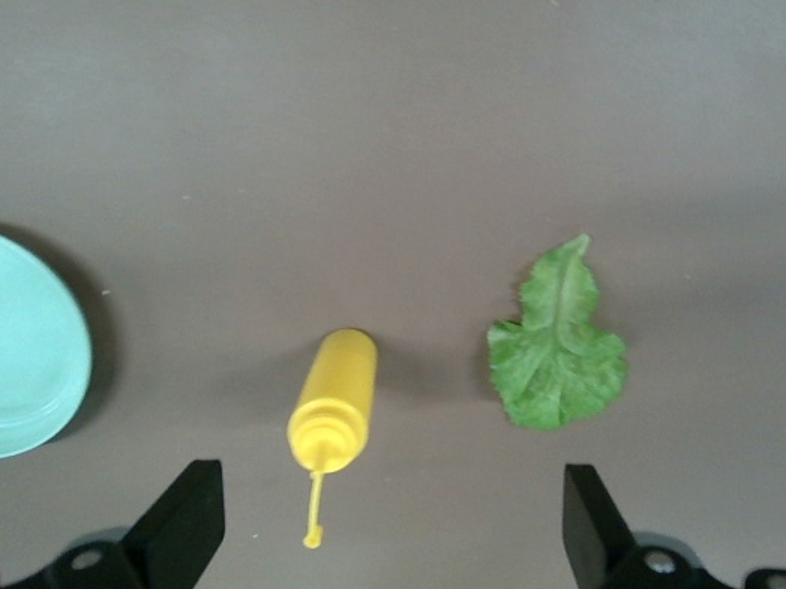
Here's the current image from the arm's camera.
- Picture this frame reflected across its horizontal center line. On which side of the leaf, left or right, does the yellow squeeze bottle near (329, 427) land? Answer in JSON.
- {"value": "left"}
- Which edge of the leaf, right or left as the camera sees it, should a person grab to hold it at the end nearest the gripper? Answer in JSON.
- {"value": "left"}
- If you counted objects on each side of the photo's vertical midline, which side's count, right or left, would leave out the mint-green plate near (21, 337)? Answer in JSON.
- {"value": "right"}
